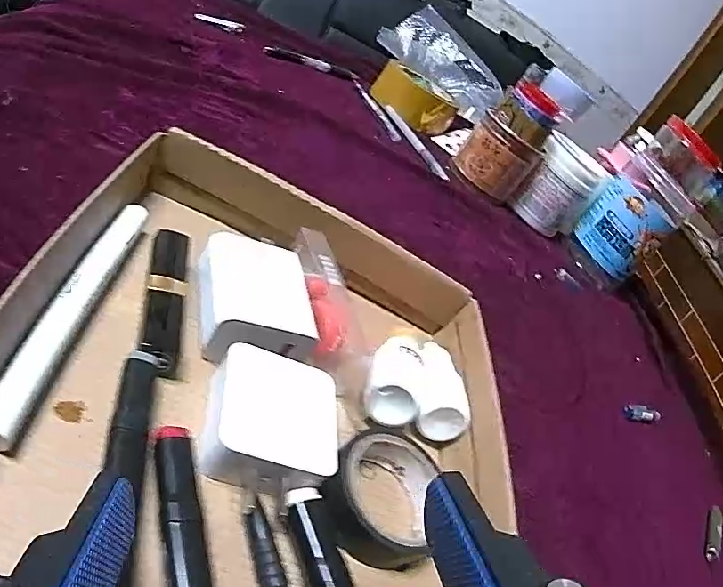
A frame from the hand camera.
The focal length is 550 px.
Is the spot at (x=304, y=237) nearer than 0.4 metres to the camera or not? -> Yes
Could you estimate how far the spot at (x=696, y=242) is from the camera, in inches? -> 49.2
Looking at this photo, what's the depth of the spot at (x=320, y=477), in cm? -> 18.0
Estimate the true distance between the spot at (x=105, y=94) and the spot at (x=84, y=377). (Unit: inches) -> 9.0
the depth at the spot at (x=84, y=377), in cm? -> 17.6
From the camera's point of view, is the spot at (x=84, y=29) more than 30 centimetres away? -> Yes
